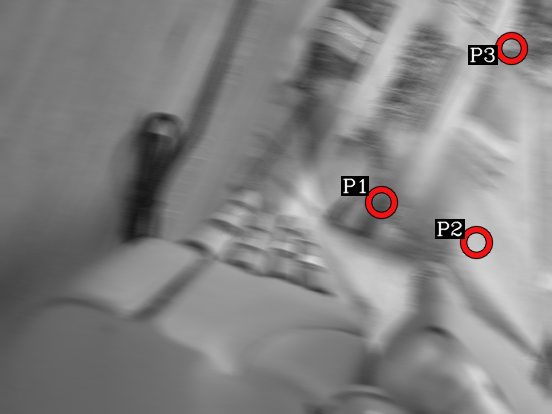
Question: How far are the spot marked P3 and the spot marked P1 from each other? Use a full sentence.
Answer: A straight line from the spot marked P3 to the spot marked P1 would be 47.6 centimeters long.

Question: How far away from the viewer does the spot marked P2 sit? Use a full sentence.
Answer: The distance from the camera to the spot marked P2 is 55.4 centimeters.

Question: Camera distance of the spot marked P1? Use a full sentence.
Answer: Judging by eye, the spot marked P1 is 55.6 centimeters from the camera.

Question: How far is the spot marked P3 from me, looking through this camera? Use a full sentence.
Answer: Seen from the camera, the spot marked P3 lies at a depth of 56.9 centimeters.

